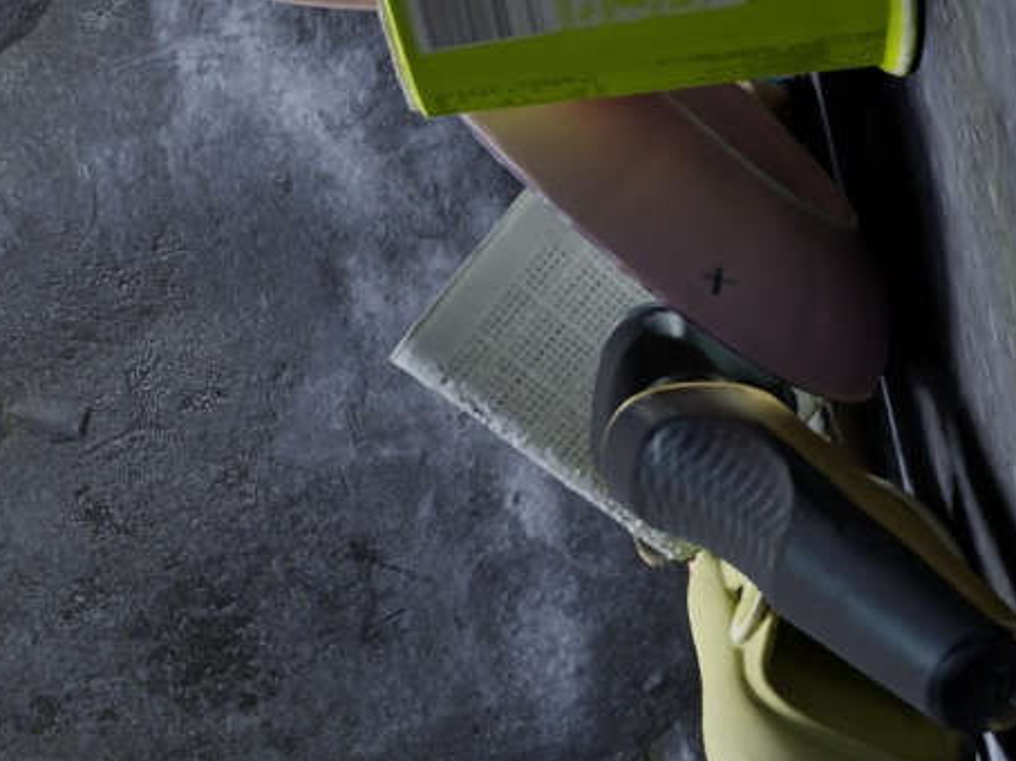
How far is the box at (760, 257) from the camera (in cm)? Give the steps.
Edges: (788, 87), (791, 384)
Physical size ~ 10.8 cm
Size in the image = sqrt((791 - 788)**2 + (384 - 87)**2) = 297 px
Focal length ~ 2050 px
Depth = focal length * physical size / size in the image = 2050 * 10.8 / 297 = 74.5 cm
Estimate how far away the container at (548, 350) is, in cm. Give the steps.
Edges: (402, 338), (691, 552)
Physical size ~ 11.7 cm
Size in the image = sqrt((691 - 402)**2 + (552 - 338)**2) = 360 px
Depth = focal length * physical size / size in the image = 2050 * 11.7 / 360 = 66.6 cm
